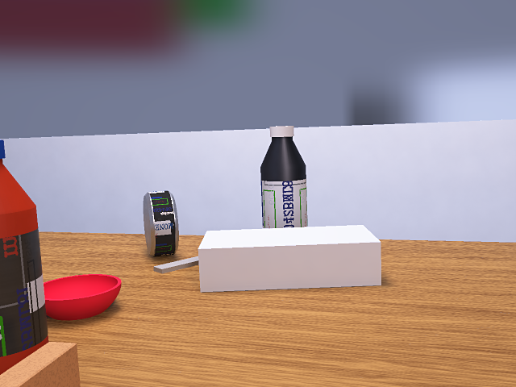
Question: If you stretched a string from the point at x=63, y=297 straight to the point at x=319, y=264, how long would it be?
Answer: 25.4 centimetres

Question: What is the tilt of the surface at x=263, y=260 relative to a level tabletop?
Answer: 90 degrees

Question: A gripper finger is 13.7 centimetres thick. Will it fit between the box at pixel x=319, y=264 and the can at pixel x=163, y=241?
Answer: no

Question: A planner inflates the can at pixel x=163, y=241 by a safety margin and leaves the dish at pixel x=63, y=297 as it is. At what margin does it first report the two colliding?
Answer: 13.2 centimetres

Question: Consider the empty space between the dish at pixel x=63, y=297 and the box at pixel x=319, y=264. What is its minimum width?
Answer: 7.7 centimetres

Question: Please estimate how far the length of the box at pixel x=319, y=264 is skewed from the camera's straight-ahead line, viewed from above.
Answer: 90 degrees

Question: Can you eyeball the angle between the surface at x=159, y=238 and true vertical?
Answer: 16 degrees

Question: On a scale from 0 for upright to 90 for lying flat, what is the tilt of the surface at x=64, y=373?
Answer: 0 degrees

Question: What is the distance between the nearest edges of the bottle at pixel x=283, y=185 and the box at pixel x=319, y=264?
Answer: 2.8 centimetres

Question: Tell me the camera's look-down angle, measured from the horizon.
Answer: 7 degrees

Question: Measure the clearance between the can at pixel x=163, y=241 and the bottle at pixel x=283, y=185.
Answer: 10.6 centimetres

